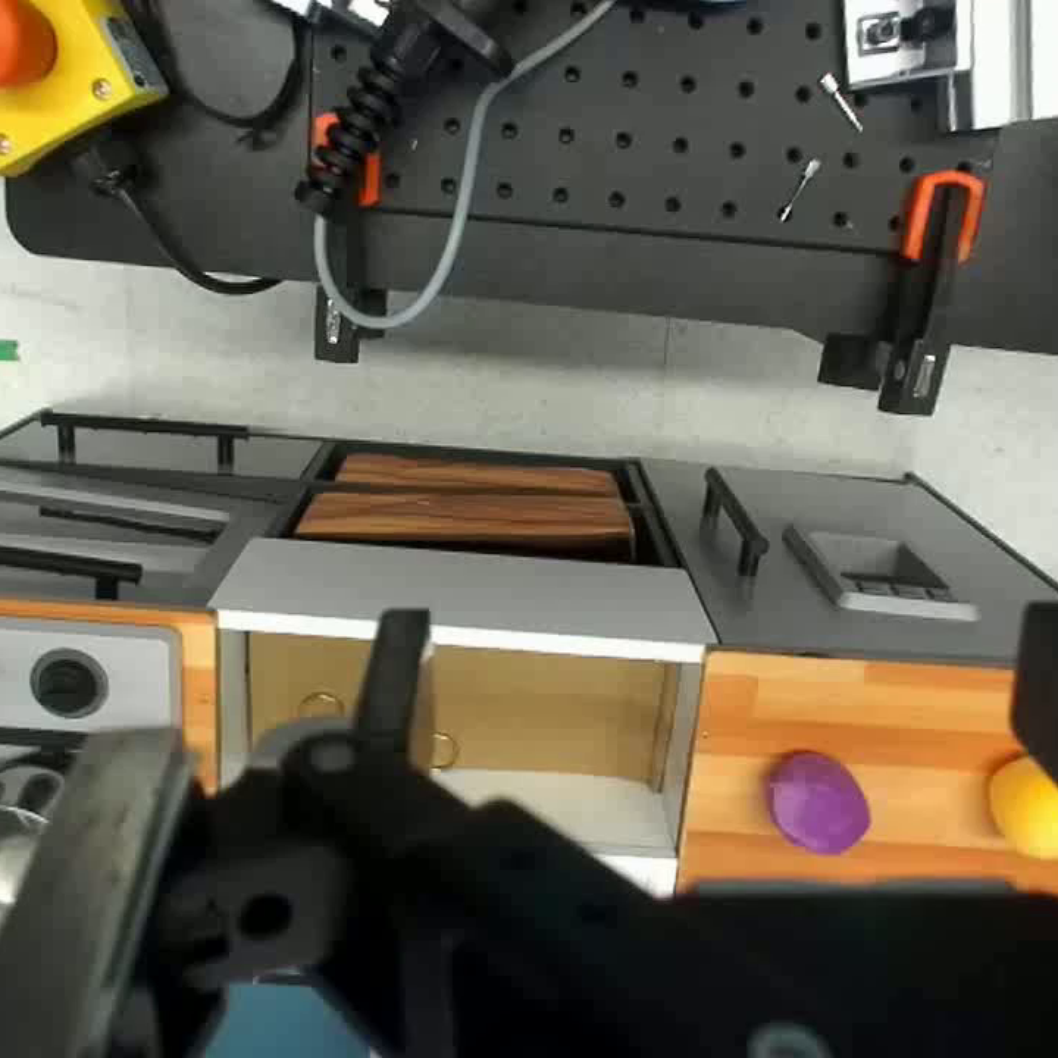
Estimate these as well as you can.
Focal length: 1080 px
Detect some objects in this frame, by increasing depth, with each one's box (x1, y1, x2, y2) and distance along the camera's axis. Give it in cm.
orange and black clamp: [312, 112, 386, 364]; 48.0 cm
orange and black clamp: [877, 170, 985, 416]; 48.7 cm

